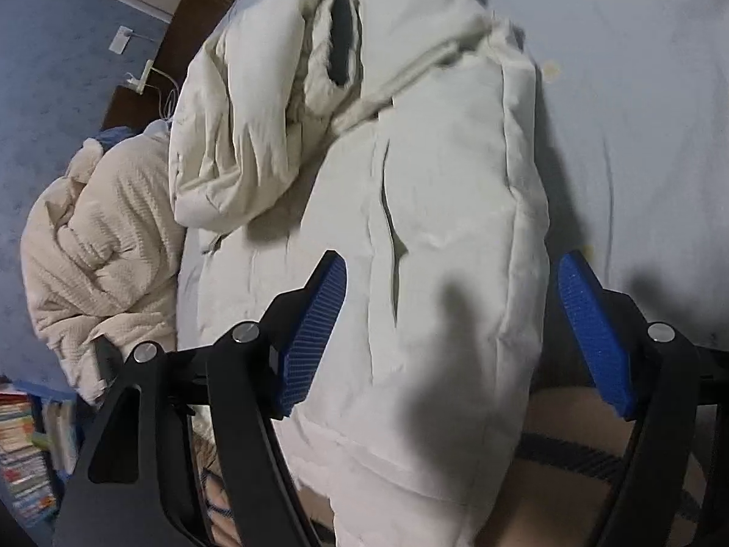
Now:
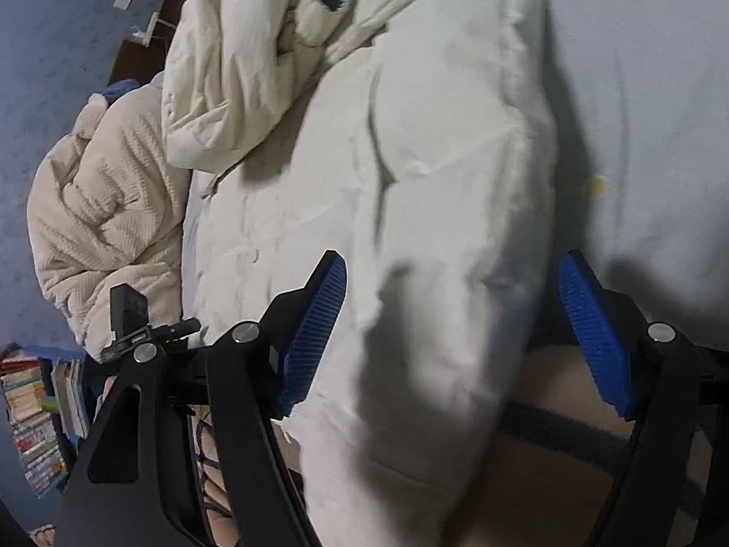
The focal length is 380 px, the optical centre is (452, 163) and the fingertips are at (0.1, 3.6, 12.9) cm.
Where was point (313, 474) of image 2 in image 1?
[347, 510]
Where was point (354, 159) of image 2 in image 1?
[366, 228]
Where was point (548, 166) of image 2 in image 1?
[544, 239]
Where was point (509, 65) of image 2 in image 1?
[509, 148]
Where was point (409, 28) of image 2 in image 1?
[414, 108]
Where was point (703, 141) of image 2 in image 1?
[680, 210]
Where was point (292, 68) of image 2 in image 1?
[300, 138]
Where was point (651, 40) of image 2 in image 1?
[632, 121]
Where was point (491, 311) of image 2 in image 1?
[506, 361]
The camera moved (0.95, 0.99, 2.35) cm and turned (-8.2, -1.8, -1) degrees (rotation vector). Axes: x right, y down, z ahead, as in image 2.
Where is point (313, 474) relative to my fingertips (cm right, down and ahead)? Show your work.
Match in image 1: (347, 510)
Lens distortion: too large to triangulate
Depth by eye: about 11.2 cm
Right of the camera: about -5.9 cm
Down from the camera: about 13.2 cm
From the fingertips = (right, down, depth) - fingertips = (-5.9, 13.2, 11.2) - (0.1, 3.6, 12.9) = (-6.0, 9.6, -1.7) cm
Between the fingers? no
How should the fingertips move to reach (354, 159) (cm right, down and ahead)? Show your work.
Match in image 1: (366, 228)
Lens distortion: small
With the camera's turn undone = (366, 228) rotated by (8.2, 1.8, 1) degrees = (379, 171)
Shift in x = 379 - 354 = 25 px
Pixels from centre = 379 - 452 = -73 px
Depth = (focal length * move right - pixels from centre * move ahead) / shift = (380 * 0.95 - (-73) * 2.35) / 25 = (361 - (-171.55)) / 25 = 532.55 / 25 = 21.3 cm
Right of the camera: about -5.7 cm
Down from the camera: about -0.3 cm
From the fingertips = (right, down, depth) - fingertips = (-5.7, -0.3, 21.3) - (0.1, 3.6, 12.9) = (-5.8, -3.9, 8.4) cm
Between the fingers? no
